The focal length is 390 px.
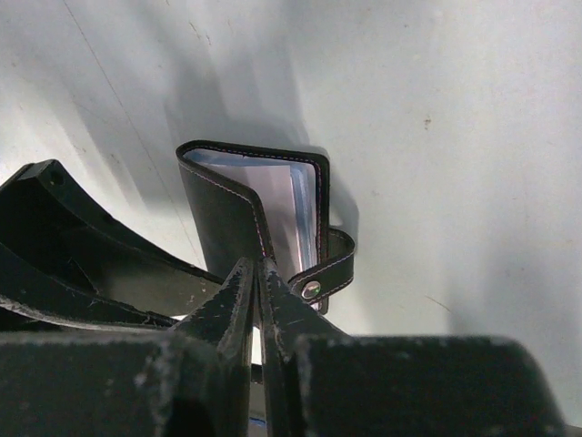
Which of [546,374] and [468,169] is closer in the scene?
[468,169]

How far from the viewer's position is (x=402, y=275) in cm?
19.9

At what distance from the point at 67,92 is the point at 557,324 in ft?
0.923

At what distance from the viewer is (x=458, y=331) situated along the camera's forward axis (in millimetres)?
205

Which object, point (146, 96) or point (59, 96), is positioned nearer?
point (146, 96)

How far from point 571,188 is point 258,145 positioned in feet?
0.413

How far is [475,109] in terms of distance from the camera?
145 mm

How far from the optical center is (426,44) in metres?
0.140

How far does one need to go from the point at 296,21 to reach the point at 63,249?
151 millimetres

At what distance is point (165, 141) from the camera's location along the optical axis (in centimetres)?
21.2

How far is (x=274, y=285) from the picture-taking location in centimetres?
11.1

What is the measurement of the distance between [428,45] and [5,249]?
17.5 cm

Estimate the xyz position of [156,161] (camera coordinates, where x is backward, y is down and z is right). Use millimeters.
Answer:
(-224, -33, -79)

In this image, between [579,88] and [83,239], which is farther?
[83,239]

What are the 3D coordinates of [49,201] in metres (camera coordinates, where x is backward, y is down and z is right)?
(-0.175, -0.008, -0.114)

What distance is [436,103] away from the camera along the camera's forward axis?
0.149m

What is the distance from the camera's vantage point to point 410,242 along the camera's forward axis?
0.187 meters
